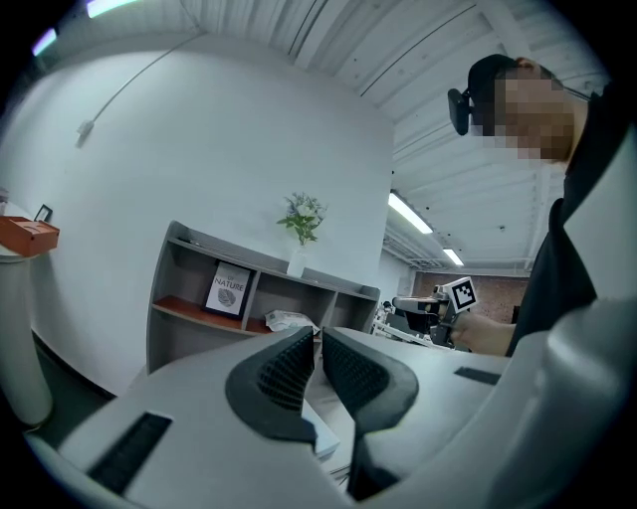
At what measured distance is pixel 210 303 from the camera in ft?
1.517

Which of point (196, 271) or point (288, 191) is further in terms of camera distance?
point (288, 191)

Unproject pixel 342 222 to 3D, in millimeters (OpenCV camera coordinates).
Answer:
(134, -174, 779)

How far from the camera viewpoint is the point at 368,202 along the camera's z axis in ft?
2.865

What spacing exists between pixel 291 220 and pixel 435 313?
0.507 m

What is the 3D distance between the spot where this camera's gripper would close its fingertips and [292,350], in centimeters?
3.7

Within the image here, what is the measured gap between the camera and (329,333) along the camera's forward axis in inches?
3.91

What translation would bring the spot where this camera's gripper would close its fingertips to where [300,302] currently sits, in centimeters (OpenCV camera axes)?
(-8.7, 16.4, 54.9)

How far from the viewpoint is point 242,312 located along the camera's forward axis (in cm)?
50.9

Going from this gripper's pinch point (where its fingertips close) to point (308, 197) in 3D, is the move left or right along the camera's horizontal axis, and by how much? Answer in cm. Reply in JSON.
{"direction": "left", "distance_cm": 4.3}

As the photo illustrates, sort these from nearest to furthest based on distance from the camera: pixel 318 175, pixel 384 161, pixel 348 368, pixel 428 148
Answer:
1. pixel 348 368
2. pixel 318 175
3. pixel 384 161
4. pixel 428 148

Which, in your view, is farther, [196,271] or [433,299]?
[196,271]

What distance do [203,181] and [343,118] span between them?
3.202 feet

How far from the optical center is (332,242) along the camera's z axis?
2.454 feet

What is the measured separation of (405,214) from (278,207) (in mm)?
1970

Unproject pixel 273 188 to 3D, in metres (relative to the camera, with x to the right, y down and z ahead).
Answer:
(-0.196, -0.296, 0.620)

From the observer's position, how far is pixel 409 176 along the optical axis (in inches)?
71.50

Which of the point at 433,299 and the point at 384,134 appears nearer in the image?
the point at 433,299

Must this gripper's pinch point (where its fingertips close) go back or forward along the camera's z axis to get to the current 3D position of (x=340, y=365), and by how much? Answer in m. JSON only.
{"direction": "back", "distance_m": 0.024}

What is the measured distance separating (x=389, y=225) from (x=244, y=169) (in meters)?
3.407

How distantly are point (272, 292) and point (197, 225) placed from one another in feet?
1.330

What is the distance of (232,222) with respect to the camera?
21.49 inches

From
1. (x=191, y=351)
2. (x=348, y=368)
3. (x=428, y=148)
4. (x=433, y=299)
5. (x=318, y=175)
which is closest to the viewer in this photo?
(x=348, y=368)

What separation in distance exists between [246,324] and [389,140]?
1.622m

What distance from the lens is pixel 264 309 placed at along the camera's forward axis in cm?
58.9

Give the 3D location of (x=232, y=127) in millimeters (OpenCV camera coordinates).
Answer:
(-402, -604, 527)

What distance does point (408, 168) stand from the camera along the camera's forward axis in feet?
5.540
